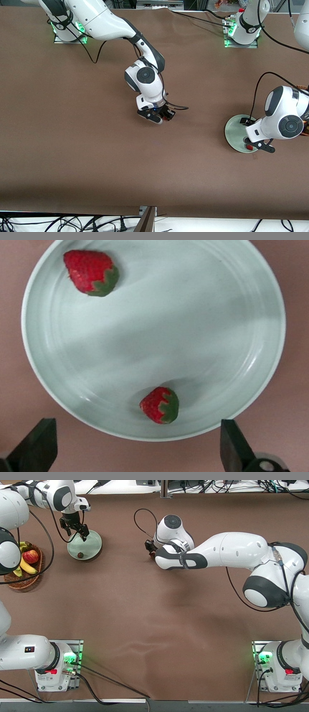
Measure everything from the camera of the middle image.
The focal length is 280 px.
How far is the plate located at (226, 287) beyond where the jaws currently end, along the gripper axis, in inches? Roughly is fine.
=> 2 in.
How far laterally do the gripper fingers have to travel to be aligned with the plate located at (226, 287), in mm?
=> Right 64 mm.
